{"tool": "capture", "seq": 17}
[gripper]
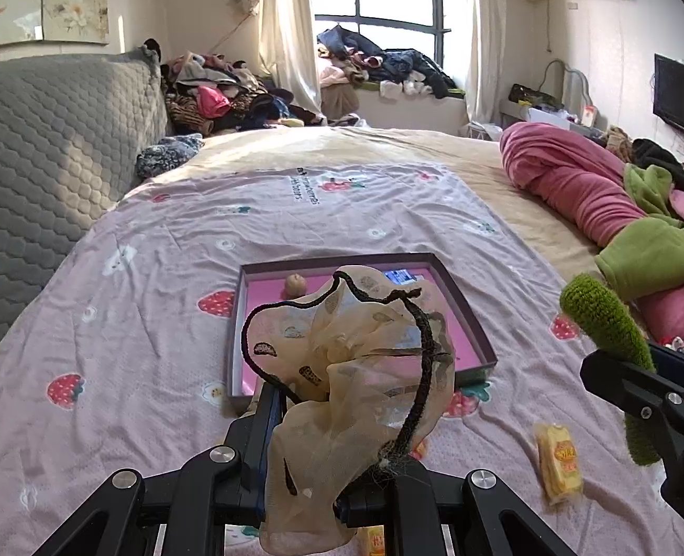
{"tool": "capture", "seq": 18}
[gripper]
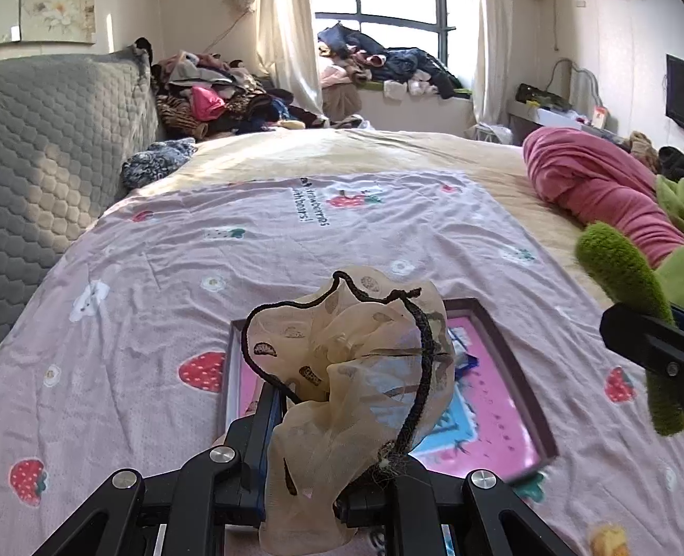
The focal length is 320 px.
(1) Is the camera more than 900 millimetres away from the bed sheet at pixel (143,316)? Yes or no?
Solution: No.
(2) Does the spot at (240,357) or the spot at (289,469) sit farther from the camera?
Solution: spot at (240,357)
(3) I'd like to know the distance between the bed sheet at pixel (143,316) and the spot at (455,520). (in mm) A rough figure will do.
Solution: 436
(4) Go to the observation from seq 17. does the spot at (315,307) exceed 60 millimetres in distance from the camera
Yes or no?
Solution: Yes.
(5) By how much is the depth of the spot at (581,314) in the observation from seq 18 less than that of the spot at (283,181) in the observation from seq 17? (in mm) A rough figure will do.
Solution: 399
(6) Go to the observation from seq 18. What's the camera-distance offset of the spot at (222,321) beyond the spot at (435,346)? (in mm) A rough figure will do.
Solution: 307
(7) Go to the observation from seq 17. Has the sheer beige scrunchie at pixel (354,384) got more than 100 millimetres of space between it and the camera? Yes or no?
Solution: No.
